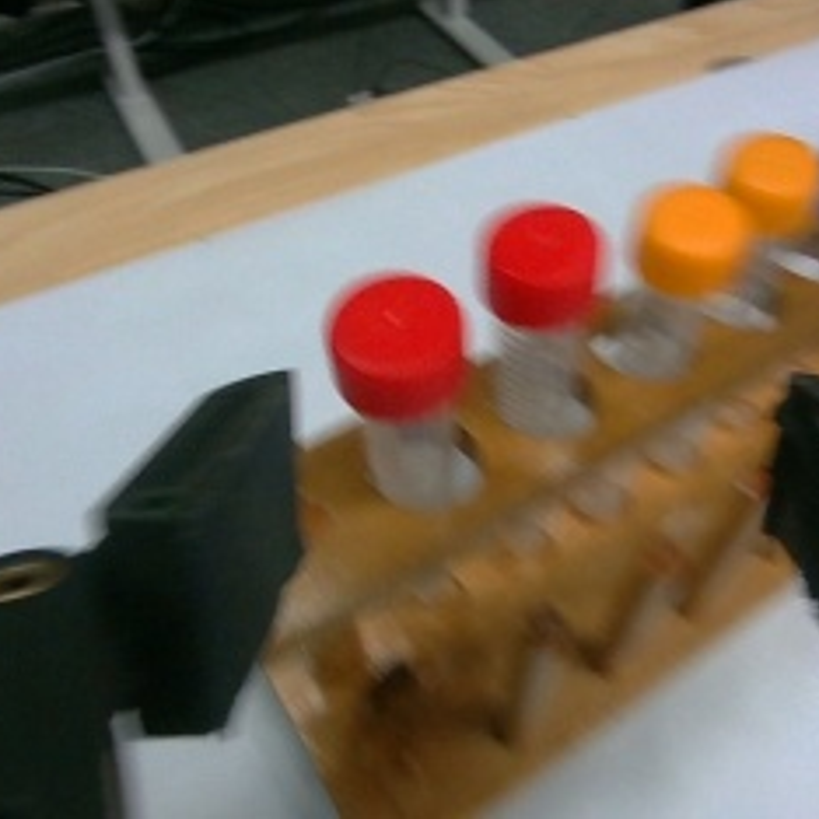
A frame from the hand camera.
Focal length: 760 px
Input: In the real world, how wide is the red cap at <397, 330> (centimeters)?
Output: 2.0 cm
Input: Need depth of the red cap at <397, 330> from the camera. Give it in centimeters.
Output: 11.5 cm
